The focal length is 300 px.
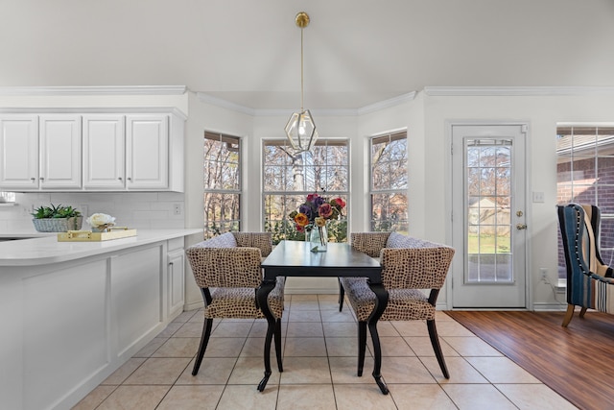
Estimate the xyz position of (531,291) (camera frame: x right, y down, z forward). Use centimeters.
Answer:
(242, 93, 325)

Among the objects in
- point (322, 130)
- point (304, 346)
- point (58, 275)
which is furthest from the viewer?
point (322, 130)

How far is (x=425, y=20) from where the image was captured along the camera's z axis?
276cm

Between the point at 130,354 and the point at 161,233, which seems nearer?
the point at 130,354

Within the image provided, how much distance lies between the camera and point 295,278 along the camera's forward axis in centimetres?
379

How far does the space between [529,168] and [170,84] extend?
3.98 m

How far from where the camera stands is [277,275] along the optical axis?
181 centimetres

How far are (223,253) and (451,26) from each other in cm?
286

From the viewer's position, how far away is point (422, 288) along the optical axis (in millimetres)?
1849

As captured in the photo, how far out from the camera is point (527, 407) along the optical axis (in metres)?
1.66

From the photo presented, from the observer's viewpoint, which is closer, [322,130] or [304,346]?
[304,346]

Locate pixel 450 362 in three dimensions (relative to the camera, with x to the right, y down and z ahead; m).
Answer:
(1.02, 1.12, 2.14)

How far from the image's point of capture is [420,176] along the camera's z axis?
3.33 meters

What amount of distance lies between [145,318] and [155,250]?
54 cm

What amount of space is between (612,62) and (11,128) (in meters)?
6.01

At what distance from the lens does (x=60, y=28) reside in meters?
2.81

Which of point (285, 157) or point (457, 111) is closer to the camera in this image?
point (457, 111)

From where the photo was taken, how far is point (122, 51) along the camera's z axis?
2973 mm

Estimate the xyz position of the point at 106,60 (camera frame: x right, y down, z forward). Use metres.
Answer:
(-2.02, -1.46, 3.04)

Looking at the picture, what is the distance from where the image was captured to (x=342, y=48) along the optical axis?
297cm

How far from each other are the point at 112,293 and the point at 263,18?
2559 millimetres

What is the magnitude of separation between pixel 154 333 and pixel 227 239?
971 mm

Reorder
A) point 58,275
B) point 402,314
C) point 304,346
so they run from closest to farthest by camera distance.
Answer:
point 58,275, point 402,314, point 304,346
